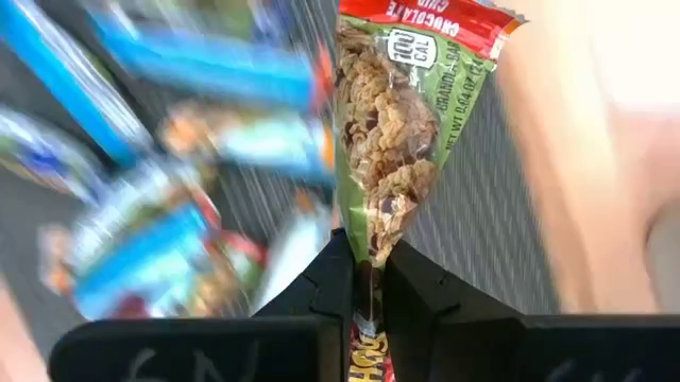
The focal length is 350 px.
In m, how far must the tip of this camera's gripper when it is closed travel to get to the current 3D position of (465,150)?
0.118

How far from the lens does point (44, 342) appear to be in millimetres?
249

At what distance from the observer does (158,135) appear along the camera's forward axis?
210 millimetres

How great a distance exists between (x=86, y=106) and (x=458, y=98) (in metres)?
0.215

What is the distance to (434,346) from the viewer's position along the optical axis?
6.1 centimetres

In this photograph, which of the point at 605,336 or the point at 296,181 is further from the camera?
the point at 296,181

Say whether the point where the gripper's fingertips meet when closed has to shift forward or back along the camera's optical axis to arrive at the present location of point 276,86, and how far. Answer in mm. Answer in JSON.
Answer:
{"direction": "forward", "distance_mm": 77}

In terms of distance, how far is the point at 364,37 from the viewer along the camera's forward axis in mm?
75

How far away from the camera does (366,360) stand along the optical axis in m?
0.085

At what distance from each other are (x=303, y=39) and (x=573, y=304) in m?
0.226

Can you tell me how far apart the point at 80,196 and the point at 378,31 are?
21.6 centimetres

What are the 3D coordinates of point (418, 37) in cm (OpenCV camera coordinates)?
(1.7, -3.3, 7.4)

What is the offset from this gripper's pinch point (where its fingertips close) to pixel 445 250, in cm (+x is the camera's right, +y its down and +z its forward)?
(5.5, 2.0, 10.1)

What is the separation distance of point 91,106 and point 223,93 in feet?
0.269

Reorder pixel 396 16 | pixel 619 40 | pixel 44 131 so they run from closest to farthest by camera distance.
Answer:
1. pixel 396 16
2. pixel 619 40
3. pixel 44 131

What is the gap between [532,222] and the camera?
202mm

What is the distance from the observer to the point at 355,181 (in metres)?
0.077

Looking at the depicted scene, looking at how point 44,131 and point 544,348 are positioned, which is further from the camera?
point 44,131

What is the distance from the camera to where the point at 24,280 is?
0.797 feet

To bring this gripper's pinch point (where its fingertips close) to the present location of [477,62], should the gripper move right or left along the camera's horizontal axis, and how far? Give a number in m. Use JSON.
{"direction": "right", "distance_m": 0.020}

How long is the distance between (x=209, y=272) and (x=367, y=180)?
16.1cm

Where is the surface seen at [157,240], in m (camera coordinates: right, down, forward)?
(-0.107, 0.031, 0.205)

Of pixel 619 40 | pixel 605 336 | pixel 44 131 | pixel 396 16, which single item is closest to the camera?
pixel 605 336

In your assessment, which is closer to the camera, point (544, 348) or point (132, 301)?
point (544, 348)

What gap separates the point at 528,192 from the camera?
20.0cm

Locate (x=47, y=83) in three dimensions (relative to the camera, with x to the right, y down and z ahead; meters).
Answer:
(-0.173, -0.063, 0.203)

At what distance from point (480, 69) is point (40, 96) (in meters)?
0.268
